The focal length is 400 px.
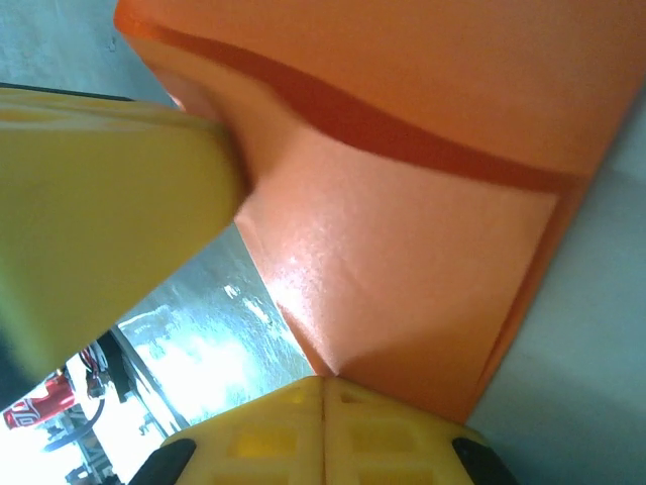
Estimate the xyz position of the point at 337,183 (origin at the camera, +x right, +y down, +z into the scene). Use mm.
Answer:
(2, -10, 65)

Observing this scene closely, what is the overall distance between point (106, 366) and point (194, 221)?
0.291m

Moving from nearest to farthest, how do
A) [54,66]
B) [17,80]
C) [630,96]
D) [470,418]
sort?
1. [630,96]
2. [470,418]
3. [54,66]
4. [17,80]

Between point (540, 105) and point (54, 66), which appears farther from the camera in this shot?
point (54, 66)

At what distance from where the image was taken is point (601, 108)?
0.039m

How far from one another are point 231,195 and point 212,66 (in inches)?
0.95

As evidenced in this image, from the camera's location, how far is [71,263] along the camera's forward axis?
5.1cm

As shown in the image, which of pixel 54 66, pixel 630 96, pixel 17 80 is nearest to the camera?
pixel 630 96

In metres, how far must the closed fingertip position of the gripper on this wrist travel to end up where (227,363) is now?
0.055

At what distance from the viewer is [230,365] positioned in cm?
13.5

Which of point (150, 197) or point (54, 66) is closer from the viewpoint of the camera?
point (150, 197)

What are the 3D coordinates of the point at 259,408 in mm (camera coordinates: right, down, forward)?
(-12, 30, 74)

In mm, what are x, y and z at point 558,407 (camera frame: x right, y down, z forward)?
(32, 22, 53)

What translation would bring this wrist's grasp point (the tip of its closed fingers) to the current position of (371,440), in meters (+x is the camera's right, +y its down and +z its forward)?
(0.008, -0.001, -0.023)

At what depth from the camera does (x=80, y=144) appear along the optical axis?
0.050 m

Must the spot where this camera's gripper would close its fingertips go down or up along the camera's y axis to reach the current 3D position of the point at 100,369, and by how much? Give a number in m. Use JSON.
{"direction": "down", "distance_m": 0.062}

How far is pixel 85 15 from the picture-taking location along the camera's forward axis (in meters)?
0.123

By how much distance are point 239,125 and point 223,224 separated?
0.059ft

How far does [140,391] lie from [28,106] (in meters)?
0.264

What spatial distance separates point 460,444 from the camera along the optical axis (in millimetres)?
62

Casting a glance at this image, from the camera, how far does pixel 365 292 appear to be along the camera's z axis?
7.0cm

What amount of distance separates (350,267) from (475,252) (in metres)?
0.024

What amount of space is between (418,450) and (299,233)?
41 mm

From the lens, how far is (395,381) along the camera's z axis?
0.074m

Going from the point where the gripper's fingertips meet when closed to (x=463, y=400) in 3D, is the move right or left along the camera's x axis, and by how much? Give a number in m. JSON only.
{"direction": "right", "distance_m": 0.022}

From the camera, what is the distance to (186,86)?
78 mm
